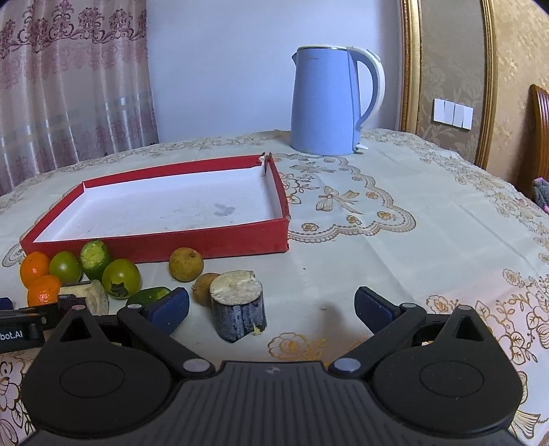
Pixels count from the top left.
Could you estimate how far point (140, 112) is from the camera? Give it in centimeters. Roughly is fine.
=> Approx. 117 cm
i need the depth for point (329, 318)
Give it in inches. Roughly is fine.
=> Approx. 7 in
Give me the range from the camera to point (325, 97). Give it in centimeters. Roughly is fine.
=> Approx. 45 cm
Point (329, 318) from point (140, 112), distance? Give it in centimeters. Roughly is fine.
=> Approx. 143 cm
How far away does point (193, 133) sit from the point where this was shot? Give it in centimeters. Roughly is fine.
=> Approx. 122 cm
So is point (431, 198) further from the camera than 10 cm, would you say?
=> Yes
